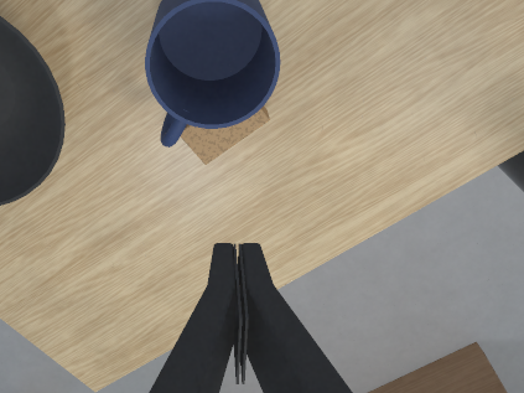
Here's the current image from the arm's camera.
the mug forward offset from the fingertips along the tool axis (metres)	0.298
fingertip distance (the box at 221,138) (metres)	0.293
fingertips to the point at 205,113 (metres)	0.234
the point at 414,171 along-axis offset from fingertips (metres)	0.302
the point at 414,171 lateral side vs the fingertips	right
